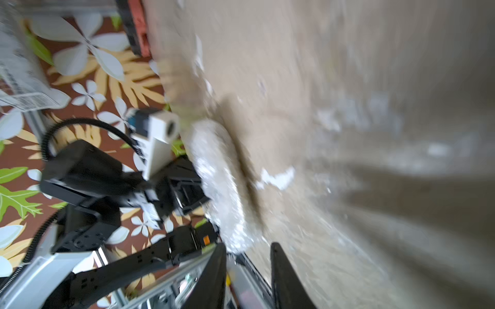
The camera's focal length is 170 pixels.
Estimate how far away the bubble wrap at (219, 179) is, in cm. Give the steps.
Physical size ≈ 14.9 cm
Edges: (200, 120), (243, 251)
Size in the image = √((243 - 200)² + (251 - 120)²) = 138 px
Depth = focal length × physical size / size in the image = 170 × 14.9 / 138 = 18.4 cm
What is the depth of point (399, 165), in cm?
6.0
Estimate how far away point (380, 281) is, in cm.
8.2
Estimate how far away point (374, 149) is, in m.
0.066
